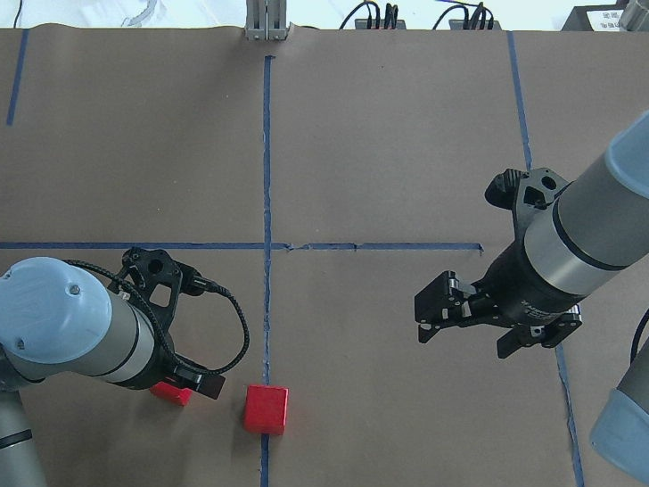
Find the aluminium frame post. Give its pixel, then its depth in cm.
(264, 20), 99.3 cm
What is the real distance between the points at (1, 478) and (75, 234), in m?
0.50
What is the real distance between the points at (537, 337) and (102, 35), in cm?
84.2
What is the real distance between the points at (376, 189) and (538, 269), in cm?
46.0
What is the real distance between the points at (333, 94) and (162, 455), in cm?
61.2
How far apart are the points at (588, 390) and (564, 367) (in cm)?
4.2
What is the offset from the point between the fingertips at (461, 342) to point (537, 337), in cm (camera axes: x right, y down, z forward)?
6.6, -0.7, -3.8
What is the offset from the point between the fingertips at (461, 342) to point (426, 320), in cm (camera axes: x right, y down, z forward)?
-5.2, -2.4, -6.1
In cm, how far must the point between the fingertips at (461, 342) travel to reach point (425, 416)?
17.8
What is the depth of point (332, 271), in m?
0.89
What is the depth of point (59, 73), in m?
1.00
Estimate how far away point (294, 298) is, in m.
0.87
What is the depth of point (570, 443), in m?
0.80
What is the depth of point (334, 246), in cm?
90.0
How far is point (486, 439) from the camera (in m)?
0.80
